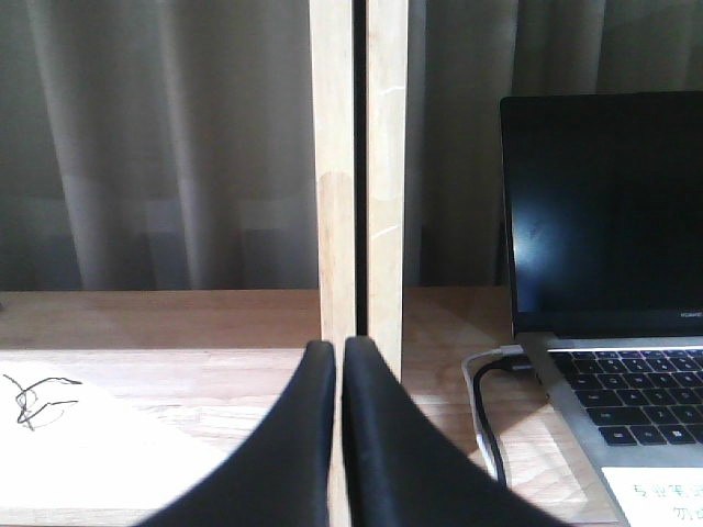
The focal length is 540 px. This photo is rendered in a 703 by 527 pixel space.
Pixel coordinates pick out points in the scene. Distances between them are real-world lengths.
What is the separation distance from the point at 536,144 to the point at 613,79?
17.1cm

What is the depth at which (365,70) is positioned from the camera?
0.239m

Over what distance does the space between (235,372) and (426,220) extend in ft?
0.970

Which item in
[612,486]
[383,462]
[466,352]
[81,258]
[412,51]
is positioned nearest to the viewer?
[383,462]

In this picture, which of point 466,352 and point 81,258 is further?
point 81,258

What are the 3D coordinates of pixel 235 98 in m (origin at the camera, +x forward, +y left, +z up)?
(0.615, 0.116, 0.161)

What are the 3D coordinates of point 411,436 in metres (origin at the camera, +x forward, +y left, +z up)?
(0.079, -0.010, -0.028)

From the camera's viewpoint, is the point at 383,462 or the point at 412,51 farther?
the point at 412,51

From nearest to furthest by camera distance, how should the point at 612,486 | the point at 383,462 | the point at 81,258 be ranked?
the point at 383,462 < the point at 612,486 < the point at 81,258

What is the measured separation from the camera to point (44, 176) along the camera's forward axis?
650 millimetres

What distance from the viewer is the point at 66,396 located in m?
0.442

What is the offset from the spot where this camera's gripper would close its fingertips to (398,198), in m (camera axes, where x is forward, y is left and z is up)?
(0.142, -0.029, 0.051)

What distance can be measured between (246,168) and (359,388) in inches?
22.41

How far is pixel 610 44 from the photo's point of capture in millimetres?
577

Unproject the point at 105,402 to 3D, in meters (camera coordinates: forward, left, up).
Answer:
(0.432, 0.183, -0.128)

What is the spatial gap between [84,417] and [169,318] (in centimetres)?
16.1

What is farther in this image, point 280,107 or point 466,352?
point 280,107

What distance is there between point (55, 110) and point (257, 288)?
306 mm

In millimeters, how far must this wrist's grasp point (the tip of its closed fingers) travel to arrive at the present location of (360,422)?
37

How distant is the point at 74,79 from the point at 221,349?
1.151ft

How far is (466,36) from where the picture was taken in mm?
575

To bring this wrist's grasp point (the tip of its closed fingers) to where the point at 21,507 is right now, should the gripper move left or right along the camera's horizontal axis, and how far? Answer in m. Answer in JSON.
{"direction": "left", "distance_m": 0.195}

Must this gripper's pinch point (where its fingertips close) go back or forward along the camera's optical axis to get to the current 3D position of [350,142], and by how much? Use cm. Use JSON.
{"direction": "forward", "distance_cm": 12.9}

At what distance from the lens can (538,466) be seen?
1.153 feet

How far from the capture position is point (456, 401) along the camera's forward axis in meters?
0.415

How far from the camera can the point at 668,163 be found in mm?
492

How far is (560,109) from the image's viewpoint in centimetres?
50.0
